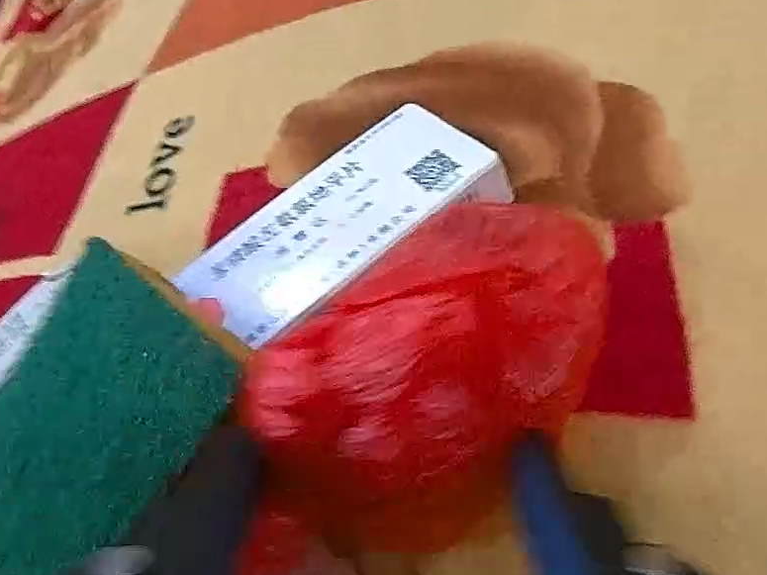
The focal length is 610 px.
How far is the red plastic bag seen at [388, 410] located from the green sponge seen at [119, 388]? Reply in plain English.
Straight line: 6.7 cm.
Not the length, the width: how wide is the red plastic bag seen at [388, 410]? Reply in plain English.
The red plastic bag seen at [388, 410]: about 4.5 cm.
I need to know which is nearer the camera, the red plastic bag seen at [388, 410] or the green sponge. Reply in plain English.
The nearer one is the red plastic bag.
